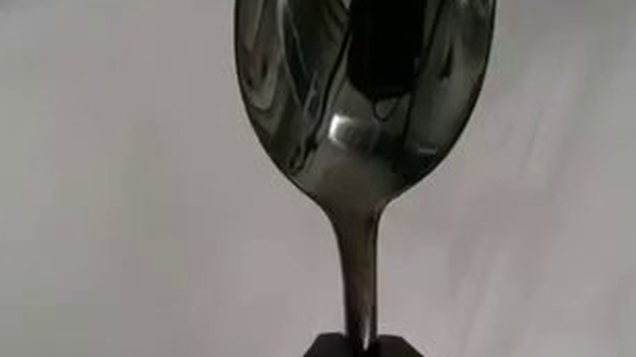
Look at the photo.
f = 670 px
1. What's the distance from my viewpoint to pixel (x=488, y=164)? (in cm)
Approximately 27.3 centimeters.
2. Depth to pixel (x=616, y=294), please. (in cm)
Approximately 25.9 centimeters.
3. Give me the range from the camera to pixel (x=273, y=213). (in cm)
Approximately 24.9 centimeters.
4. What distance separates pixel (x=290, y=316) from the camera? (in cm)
Approximately 23.4 centimeters.
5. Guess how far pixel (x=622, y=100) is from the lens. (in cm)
Approximately 29.7 centimeters.
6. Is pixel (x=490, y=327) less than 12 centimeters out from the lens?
No.
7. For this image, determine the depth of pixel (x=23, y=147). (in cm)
Approximately 24.3 centimeters.
